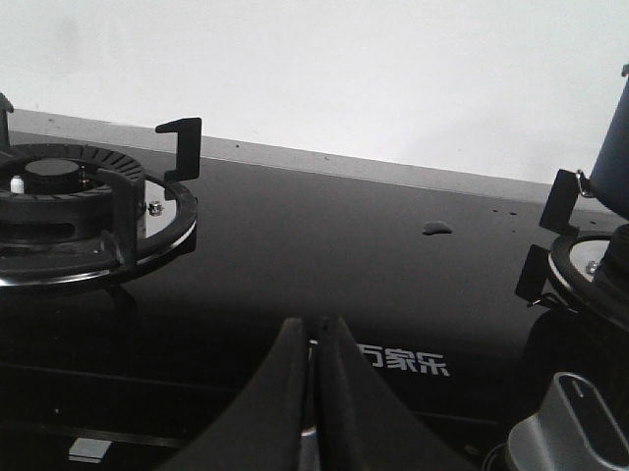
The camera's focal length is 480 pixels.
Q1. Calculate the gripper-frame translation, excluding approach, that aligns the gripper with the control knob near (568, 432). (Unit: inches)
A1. The move is 3.4 inches right and 2.1 inches down.

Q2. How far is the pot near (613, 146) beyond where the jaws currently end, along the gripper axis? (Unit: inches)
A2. 8.2 inches along the approach axis.

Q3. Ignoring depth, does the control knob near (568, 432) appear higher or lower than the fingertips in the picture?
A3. The control knob near (568, 432) is lower in the picture.

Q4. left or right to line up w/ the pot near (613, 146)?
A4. My answer: right.

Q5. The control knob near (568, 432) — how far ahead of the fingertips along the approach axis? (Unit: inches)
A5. Close to 1.1 inches.

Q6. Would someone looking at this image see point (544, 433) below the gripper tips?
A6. Yes.

